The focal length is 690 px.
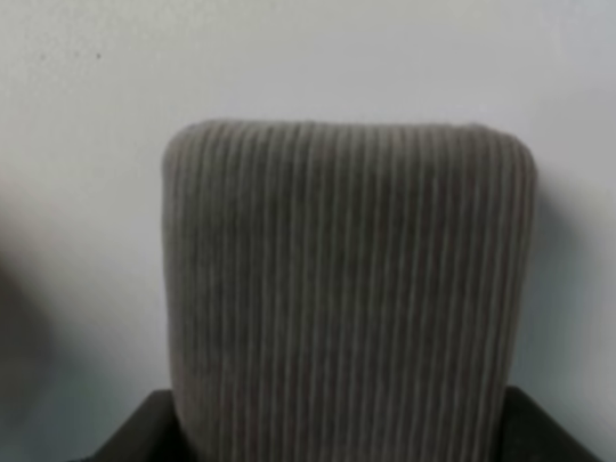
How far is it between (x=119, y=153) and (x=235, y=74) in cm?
2.7

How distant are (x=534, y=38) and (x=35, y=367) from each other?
0.116 meters

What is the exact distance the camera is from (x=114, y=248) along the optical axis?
0.136 meters

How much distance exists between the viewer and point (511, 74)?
0.125 meters

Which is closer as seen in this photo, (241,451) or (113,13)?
(241,451)

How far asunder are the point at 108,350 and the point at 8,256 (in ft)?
0.088

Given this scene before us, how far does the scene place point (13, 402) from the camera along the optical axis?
14.7 centimetres

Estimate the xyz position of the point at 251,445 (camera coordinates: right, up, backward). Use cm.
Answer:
(-0.7, -2.9, -9.3)

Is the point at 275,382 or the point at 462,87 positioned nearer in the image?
the point at 275,382

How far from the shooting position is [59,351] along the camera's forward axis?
0.143 meters

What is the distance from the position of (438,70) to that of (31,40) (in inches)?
2.88

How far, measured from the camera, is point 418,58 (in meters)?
0.124

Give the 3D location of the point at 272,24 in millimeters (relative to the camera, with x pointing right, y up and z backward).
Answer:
(-6, 37, -124)

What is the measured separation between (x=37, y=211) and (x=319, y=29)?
6.4 centimetres

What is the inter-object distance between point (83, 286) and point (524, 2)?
0.098 m

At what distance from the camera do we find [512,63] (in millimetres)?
124

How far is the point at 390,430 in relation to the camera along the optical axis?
3.59 inches

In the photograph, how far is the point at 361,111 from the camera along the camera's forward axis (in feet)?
0.416

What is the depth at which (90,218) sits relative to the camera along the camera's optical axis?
13.5 centimetres

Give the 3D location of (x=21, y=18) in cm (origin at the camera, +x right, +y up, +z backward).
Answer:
(-5.1, 3.8, -12.6)
